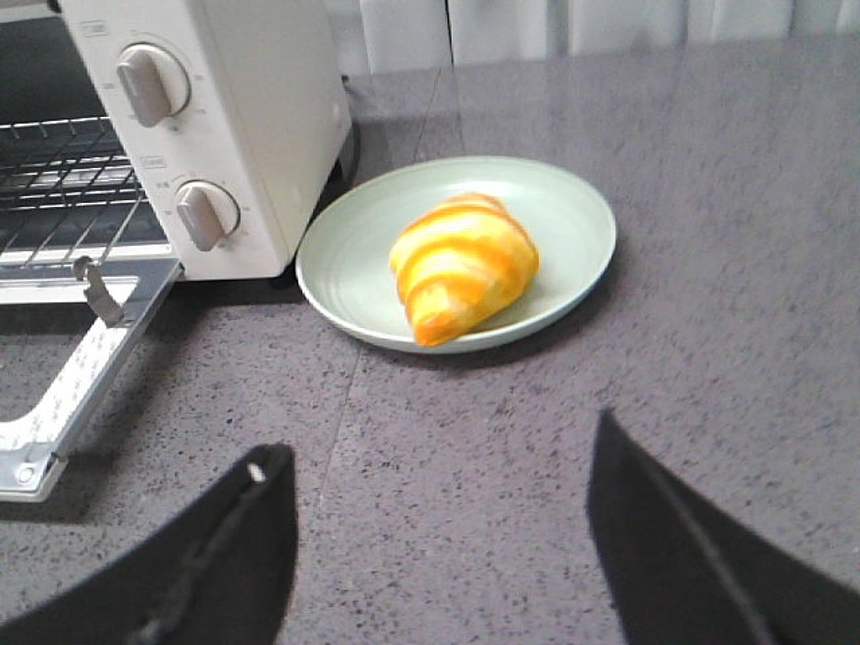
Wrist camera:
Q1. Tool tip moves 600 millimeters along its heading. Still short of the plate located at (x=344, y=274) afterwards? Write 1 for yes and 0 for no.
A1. 0

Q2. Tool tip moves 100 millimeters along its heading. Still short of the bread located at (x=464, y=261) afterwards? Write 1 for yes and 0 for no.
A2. 1

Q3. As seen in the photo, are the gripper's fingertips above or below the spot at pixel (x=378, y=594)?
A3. above

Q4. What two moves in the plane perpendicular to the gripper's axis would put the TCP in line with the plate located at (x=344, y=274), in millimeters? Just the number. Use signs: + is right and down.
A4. (-58, +59)

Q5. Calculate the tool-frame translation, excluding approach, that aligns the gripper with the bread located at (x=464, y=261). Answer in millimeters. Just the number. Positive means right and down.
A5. (+15, +26)

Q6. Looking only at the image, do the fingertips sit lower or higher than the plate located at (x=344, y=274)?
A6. lower

